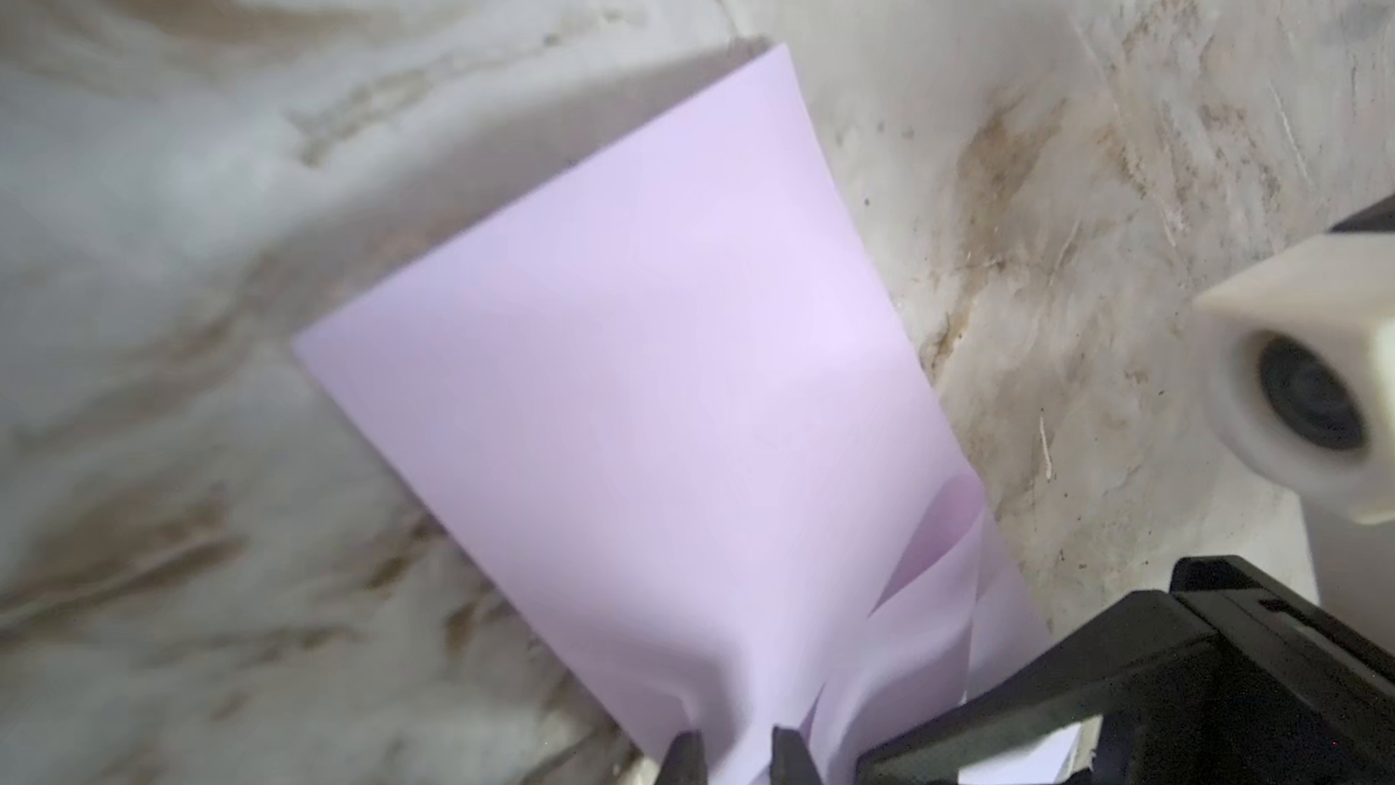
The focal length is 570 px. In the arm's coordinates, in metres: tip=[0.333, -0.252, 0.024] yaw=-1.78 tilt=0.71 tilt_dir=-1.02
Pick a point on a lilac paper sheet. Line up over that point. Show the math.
Lilac paper sheet: pixel (636, 383)
Going straight down, the gripper lands at: (696, 740)
Error right in the picture ≈ -0.012 m
Error up in the picture ≈ 0.061 m
Picture right, in the arm's axes = (cos(yaw), sin(yaw)) = (cos(-1.78), sin(-1.78)) = (-0.208, -0.978)
Picture up, in the arm's axes = (-sin(yaw), cos(yaw)) = (0.978, -0.208)
Move = error right × picture right + error up × picture up = -0.012 × (-0.208, -0.978) + 0.061 × (0.978, -0.208) = (0.062, -0.001) m
Goal = tip + move = (0.333, -0.252) + (0.062, -0.001) = (0.395, -0.253) m
Length of the move = √(0.062² + (-0.001)²) = 0.062 m
Lined up before the move (within 0.02 m)? 0.062 ≥ 0.02, so no
